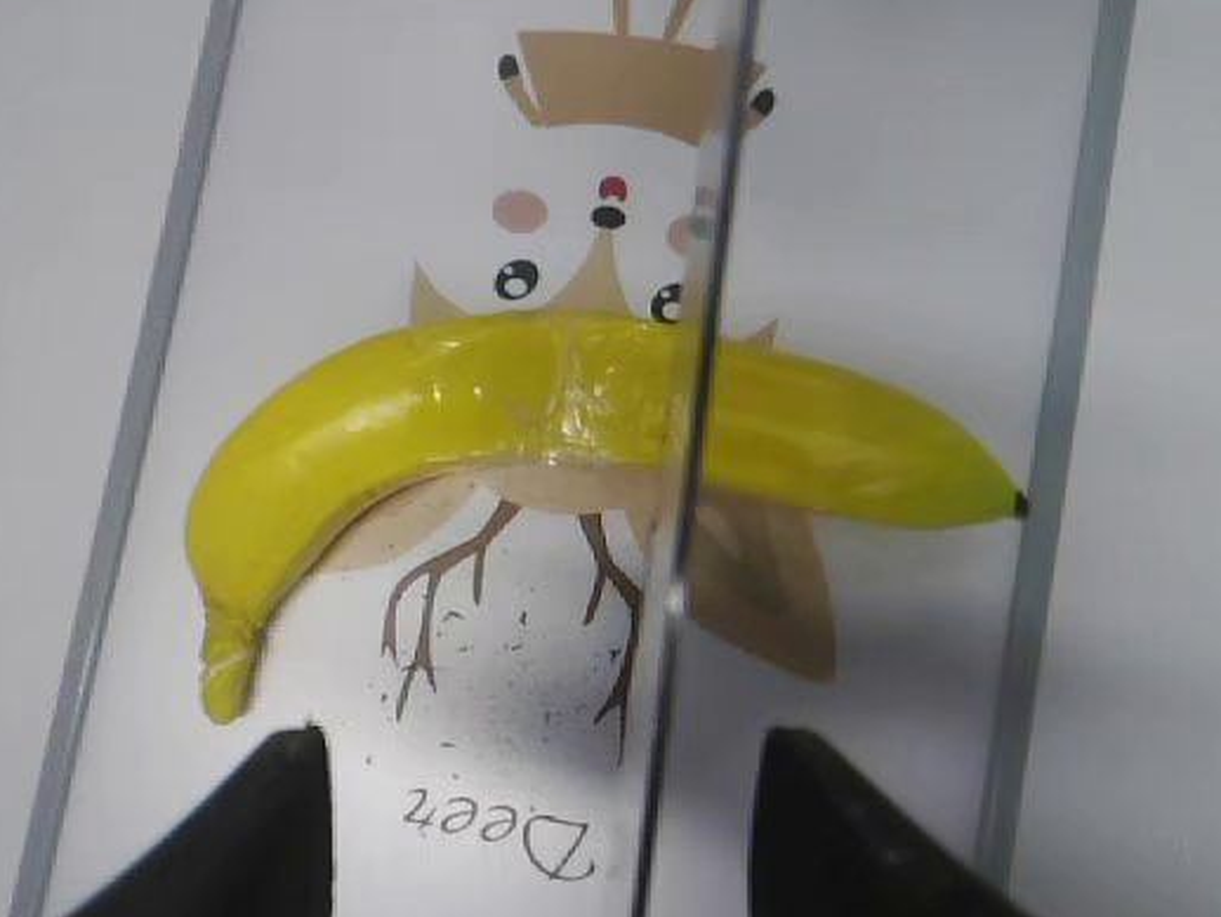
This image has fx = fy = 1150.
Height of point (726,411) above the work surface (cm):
3
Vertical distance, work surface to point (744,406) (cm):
3
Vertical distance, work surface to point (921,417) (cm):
3
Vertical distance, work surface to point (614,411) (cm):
3
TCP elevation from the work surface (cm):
16
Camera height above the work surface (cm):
28
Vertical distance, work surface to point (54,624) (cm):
0
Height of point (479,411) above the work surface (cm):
4
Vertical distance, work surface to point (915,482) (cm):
3
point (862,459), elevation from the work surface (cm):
3
